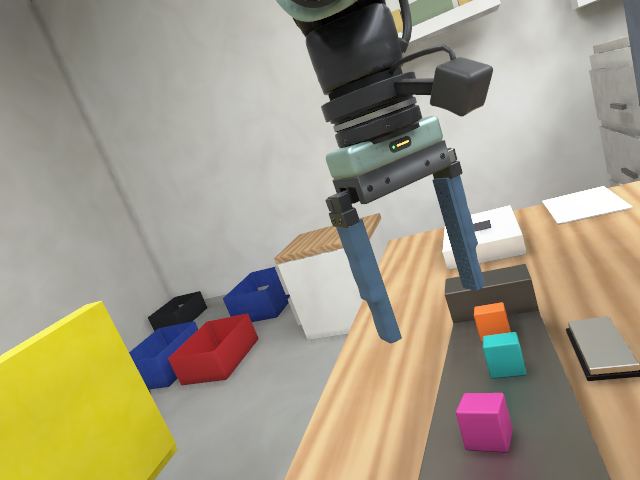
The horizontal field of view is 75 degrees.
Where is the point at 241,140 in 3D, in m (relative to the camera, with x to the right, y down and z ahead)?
(-0.612, -0.776, 3.251)

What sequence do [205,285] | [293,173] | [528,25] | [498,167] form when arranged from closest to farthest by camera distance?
[528,25]
[498,167]
[293,173]
[205,285]

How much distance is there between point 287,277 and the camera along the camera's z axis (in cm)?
248.2

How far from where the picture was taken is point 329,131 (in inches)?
118.93

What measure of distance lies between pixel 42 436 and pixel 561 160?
2.902m

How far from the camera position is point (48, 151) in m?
3.224

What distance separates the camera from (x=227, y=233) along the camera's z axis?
358.5 centimetres

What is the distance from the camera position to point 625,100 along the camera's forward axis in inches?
70.21

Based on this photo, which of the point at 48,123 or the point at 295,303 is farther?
the point at 48,123

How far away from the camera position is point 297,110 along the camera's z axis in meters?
3.038

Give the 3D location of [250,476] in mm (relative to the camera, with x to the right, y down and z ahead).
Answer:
(-276, 938, 1653)

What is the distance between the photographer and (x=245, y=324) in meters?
2.759

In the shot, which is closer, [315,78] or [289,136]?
[315,78]

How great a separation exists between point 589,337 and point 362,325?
0.429m

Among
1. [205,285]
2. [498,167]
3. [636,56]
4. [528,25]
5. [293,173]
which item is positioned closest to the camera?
[636,56]

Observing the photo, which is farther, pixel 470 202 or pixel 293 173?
pixel 293 173

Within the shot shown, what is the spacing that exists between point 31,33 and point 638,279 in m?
4.229

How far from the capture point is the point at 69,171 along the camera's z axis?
10.985ft

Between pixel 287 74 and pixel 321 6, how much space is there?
9.672 ft

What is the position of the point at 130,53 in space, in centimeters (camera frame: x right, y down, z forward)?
(-149.2, -146.8, 328.2)

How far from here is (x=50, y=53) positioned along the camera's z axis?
3443 mm

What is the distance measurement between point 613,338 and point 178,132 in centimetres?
337.6

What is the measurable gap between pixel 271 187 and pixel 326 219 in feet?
1.668
